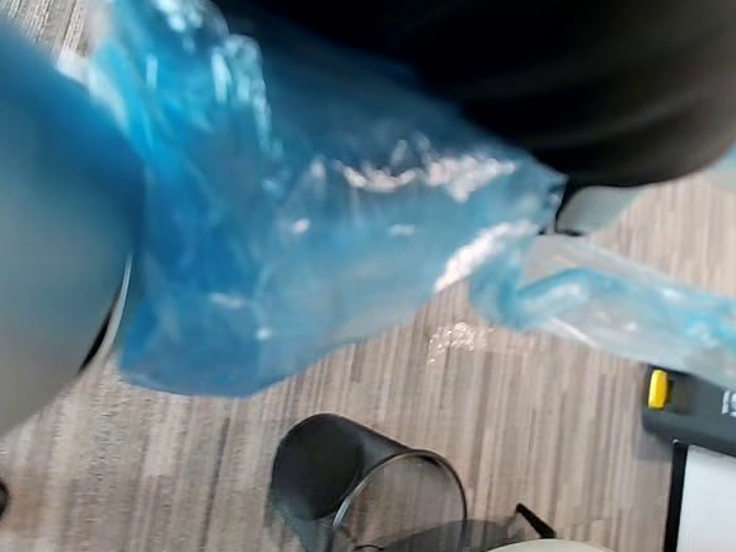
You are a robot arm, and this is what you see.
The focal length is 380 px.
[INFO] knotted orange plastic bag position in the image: Not visible.
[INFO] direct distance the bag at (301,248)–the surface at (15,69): 4.0 cm.
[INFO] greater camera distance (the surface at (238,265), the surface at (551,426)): The surface at (551,426).
